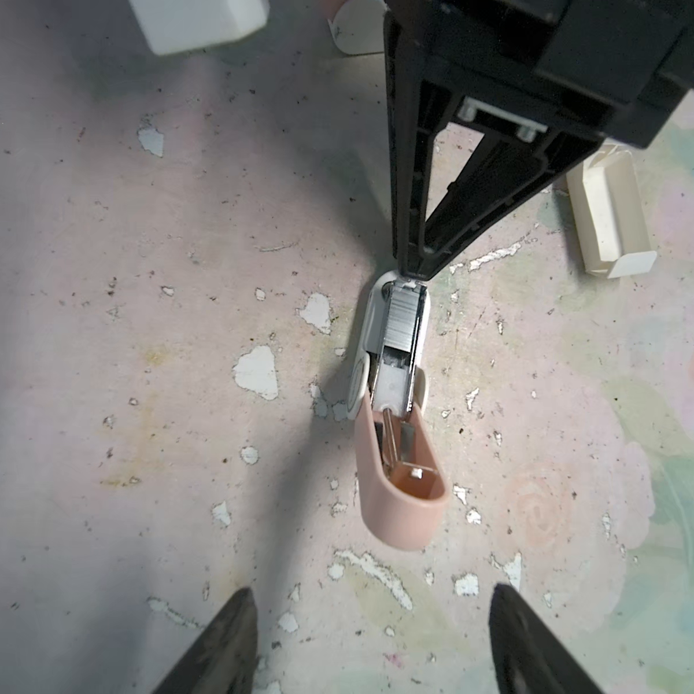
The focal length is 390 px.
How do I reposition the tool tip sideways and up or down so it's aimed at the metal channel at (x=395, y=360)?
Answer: 1.2cm right / 2.0cm up.
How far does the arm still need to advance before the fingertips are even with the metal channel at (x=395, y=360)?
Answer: 8.6cm.
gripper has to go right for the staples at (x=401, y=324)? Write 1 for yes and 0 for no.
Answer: 1
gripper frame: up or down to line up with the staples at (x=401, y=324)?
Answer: Up.
